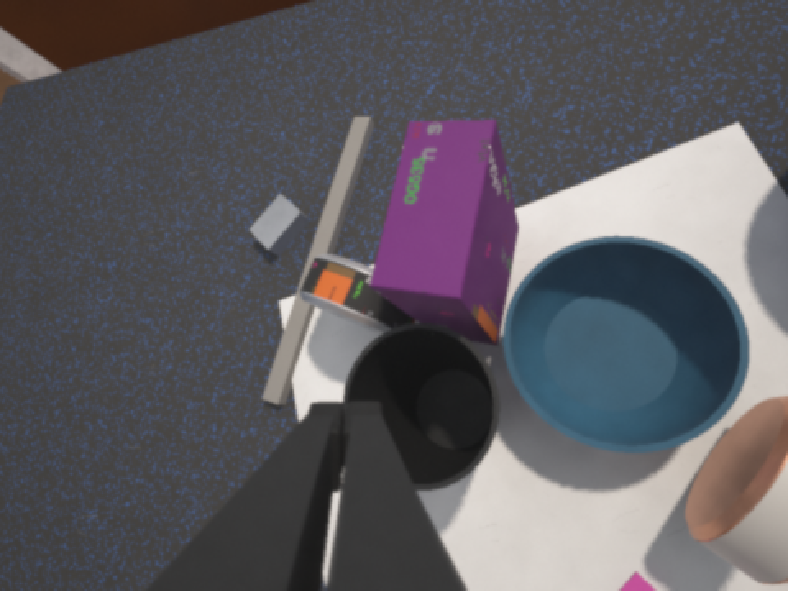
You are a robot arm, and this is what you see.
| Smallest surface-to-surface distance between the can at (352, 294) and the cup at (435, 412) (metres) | 0.015 |
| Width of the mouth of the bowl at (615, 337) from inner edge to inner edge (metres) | 0.114 |
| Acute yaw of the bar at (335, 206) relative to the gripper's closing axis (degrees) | 72 |
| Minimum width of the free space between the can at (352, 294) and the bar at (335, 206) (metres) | 0.027 |
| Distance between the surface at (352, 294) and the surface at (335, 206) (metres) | 0.140 |
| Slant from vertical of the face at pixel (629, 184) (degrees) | 90 |
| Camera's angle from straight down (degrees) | 25 |
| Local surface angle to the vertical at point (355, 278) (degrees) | 73 |
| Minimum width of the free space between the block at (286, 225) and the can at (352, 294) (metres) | 0.075 |
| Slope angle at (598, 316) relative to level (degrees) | 0 |
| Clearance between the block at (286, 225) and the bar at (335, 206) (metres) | 0.017 |
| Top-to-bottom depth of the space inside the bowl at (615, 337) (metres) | 0.046 |
